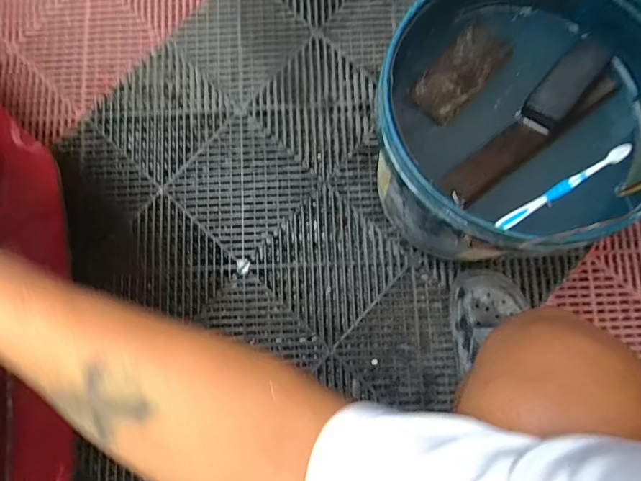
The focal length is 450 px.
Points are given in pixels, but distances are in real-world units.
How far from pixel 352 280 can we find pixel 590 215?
0.356 metres

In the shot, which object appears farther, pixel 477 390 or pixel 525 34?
pixel 525 34

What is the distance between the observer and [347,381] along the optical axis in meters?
0.727

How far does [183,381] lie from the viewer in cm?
26.7

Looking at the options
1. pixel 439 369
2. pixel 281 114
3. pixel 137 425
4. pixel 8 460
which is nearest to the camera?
pixel 137 425

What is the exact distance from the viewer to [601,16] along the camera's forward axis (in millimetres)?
537

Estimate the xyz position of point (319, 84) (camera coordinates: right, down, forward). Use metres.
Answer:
(-0.001, -0.284, 0.823)

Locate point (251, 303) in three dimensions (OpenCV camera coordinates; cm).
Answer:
(-11.5, 10.5, 75.0)

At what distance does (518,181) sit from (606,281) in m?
0.260

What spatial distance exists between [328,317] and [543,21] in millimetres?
504

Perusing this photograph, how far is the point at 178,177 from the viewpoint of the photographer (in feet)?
2.614

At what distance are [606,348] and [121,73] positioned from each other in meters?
0.869

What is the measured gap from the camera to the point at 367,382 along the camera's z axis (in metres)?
0.724

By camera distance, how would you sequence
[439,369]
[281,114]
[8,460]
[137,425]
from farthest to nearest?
1. [281,114]
2. [439,369]
3. [8,460]
4. [137,425]

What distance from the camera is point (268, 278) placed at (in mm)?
755

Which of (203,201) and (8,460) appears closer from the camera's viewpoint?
(8,460)

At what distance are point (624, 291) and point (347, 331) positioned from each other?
0.468 metres

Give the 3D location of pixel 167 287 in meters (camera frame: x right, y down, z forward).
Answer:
(-0.256, 0.079, 0.753)

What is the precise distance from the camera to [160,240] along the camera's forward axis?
0.771m

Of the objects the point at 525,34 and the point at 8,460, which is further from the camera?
the point at 525,34

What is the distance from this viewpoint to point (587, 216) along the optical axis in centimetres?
54.8

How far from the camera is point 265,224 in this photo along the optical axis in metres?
0.778

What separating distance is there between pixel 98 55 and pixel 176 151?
251mm
